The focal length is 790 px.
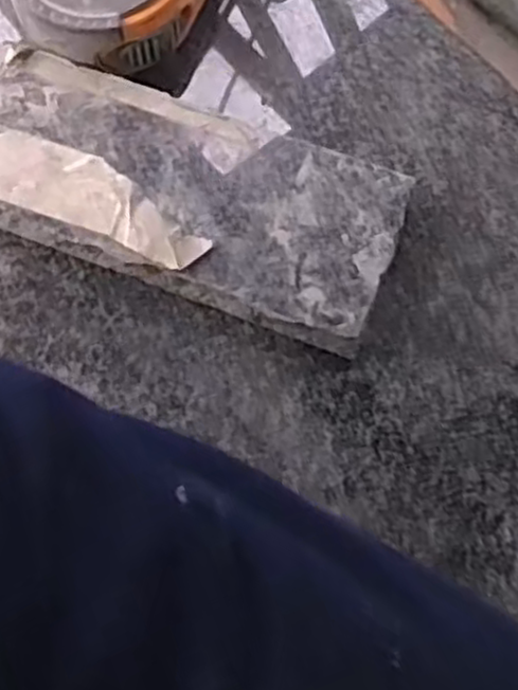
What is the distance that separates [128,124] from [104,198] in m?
0.028

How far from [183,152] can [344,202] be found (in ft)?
0.180

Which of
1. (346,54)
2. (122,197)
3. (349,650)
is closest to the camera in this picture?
(349,650)

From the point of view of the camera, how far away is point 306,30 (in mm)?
285

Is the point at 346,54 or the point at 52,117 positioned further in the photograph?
the point at 346,54

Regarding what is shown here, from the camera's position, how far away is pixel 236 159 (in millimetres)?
255

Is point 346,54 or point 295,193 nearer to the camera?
point 295,193

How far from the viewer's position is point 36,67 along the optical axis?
0.255 meters

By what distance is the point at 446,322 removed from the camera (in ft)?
0.888

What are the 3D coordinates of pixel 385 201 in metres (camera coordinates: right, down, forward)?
(0.040, -0.047, 0.255)

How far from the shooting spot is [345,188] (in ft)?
0.840

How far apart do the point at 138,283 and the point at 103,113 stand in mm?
58

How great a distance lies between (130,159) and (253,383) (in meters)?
0.083

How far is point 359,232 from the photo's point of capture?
25.3 cm

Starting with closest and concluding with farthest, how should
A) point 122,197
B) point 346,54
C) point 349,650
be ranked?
point 349,650 < point 122,197 < point 346,54

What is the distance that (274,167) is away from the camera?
255 mm

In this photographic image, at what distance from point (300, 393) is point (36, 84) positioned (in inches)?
5.33

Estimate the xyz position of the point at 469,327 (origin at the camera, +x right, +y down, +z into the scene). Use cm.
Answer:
(6.8, -0.8, 27.1)

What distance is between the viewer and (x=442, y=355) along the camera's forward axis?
26.8cm

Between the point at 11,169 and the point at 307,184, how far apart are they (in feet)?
0.319

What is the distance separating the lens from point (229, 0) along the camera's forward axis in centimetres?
28.5

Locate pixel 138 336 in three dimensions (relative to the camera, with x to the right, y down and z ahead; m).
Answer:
(-0.040, -0.004, 0.262)

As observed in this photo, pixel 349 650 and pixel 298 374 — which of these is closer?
pixel 349 650
